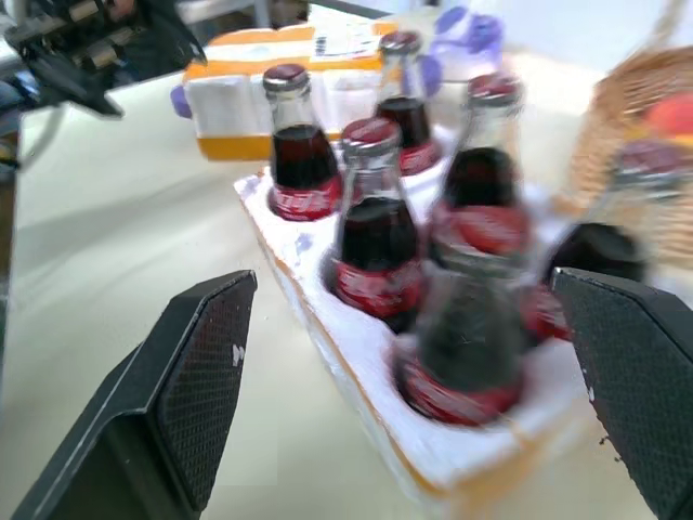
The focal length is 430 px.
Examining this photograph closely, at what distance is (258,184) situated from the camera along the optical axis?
33.2cm

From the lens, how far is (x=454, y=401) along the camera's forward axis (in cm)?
17.7

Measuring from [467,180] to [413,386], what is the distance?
12.2cm

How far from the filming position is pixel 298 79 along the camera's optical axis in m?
0.253

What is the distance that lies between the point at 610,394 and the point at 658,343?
1.8 cm

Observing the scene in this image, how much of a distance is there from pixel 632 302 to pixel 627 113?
442 millimetres

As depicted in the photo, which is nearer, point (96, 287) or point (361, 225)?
point (361, 225)

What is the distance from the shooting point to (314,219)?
294mm

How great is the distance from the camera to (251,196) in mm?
326

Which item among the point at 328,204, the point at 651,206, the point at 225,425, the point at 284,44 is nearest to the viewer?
the point at 225,425

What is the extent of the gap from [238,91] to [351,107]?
0.123 metres

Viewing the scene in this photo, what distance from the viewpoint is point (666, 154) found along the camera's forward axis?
0.540 feet

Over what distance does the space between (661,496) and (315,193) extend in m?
0.246

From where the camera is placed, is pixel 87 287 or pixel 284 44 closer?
pixel 87 287

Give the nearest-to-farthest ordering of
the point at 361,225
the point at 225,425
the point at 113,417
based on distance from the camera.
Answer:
the point at 113,417, the point at 225,425, the point at 361,225

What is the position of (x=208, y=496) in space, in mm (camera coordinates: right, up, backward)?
(-22, -39, -69)

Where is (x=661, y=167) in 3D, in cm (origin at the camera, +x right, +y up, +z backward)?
(12.2, 3.5, -16.1)

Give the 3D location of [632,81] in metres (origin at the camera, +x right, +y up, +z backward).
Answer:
(0.286, 0.174, -0.416)

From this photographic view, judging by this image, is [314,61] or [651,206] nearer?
[651,206]

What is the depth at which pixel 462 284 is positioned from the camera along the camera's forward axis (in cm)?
14.7

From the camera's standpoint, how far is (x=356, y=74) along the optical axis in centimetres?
44.0

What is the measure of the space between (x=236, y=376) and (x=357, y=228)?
0.143m

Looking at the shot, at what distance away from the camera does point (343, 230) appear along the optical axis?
0.226 metres
